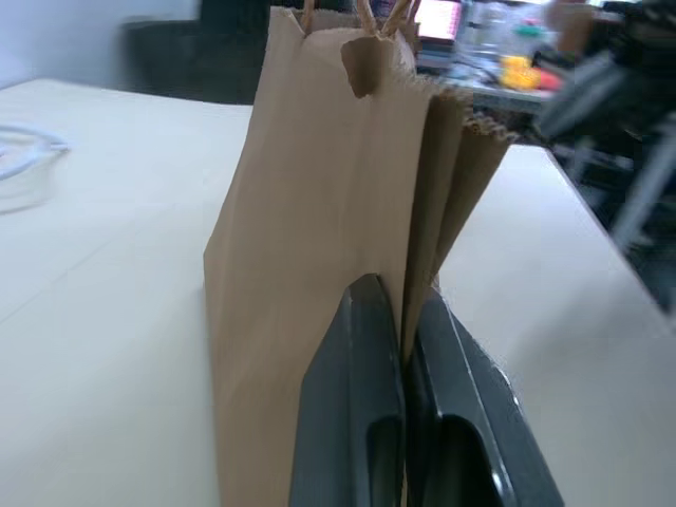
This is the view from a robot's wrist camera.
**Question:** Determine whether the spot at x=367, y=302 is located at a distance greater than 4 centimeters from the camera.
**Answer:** yes

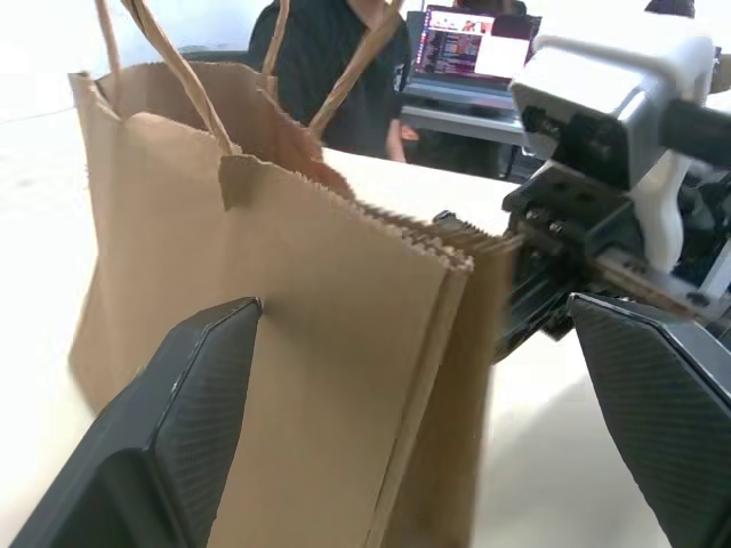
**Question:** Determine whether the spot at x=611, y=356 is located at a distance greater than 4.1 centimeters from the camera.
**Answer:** yes

